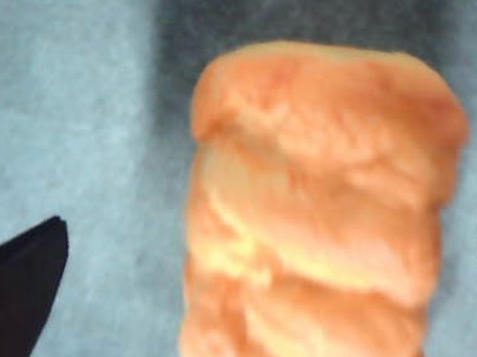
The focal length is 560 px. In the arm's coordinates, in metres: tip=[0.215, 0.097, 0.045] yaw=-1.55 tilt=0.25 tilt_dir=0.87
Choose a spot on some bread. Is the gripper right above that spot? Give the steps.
Bread: pixel (323, 177)
Going straight down, the gripper lands at: (278, 232)
Error right in the image ~ 0.010 m
Error up in the image ~ 0.017 m
Image right, in the arm's axes = (cos(yaw), sin(yaw)) = (cos(-1.55), sin(-1.55)) = (0.021, -1.000)
Image up, in the arm's axes = (-sin(yaw), cos(yaw)) = (1.000, 0.021)
Move = error right * image right + error up * image up = 0.010 * (0.021, -1.000) + 0.017 * (1.000, 0.021) = (0.017, -0.010) m
New position = tip + move = (0.215, 0.097) + (0.017, -0.010) = (0.232, 0.087) m
Distance to move = sqrt(0.017**2 + (-0.010)**2) = 0.01972 m
Lined up (within 0.02 m)? 0.01972 < 0.02, so yes
